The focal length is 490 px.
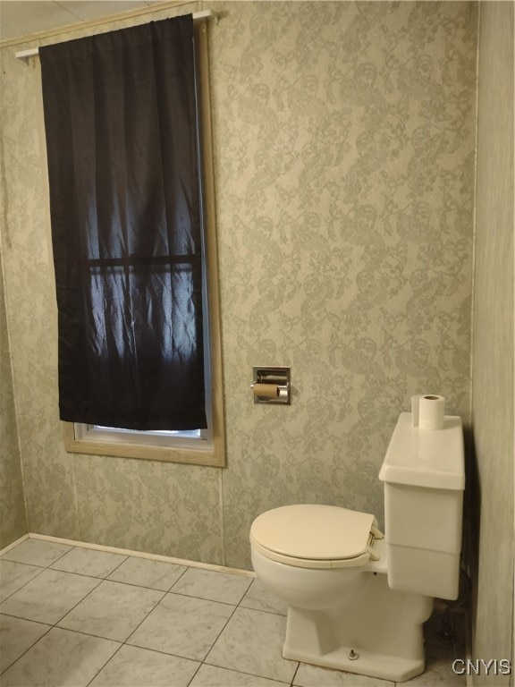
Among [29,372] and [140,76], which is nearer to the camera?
[140,76]

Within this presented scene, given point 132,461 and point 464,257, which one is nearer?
point 464,257

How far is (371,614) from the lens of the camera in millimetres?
1705

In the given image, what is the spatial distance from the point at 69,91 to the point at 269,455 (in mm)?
1879

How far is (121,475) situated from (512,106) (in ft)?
7.26

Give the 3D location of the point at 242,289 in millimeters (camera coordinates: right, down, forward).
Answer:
(-65, -237, 2143)

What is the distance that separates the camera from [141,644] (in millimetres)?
1840

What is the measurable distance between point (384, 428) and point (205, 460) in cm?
83

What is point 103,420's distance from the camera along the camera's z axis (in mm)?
2346

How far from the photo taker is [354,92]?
6.24 ft

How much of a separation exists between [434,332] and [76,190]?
171 cm

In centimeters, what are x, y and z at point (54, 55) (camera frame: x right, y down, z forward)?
(-92, -131, 222)

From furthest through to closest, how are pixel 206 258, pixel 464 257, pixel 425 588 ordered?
1. pixel 206 258
2. pixel 464 257
3. pixel 425 588

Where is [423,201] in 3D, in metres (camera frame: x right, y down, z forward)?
(0.63, -0.54, 1.87)

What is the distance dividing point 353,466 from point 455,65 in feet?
5.20

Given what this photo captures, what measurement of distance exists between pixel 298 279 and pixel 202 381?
0.62 metres

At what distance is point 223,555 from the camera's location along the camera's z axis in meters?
2.32

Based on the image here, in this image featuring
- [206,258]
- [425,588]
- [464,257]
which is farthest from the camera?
[206,258]

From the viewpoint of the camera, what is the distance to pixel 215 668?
5.63 ft

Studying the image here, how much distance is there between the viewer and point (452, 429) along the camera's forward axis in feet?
5.68

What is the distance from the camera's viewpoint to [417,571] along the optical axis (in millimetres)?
1522

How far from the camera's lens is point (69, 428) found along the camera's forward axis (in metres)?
2.51

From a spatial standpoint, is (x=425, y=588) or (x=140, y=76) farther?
(x=140, y=76)
